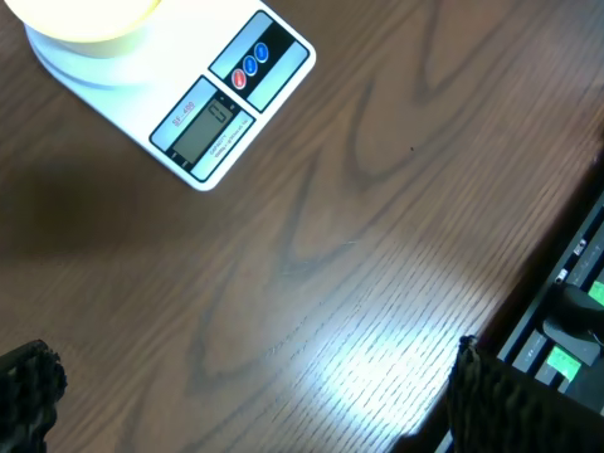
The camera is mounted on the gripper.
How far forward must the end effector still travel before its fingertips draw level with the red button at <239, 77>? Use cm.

27.4

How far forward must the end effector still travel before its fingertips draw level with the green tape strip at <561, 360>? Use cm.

17.2

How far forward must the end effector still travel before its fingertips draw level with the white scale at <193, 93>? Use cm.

26.2

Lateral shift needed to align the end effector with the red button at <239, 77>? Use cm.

left 1.5

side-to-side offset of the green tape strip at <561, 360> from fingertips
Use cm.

right 24.1

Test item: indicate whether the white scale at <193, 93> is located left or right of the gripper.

left

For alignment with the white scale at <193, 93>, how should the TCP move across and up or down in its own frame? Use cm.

left 5.2; up 2.5

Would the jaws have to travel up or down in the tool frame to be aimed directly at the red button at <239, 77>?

up

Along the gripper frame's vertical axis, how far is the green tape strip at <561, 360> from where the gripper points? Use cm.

down 16.5

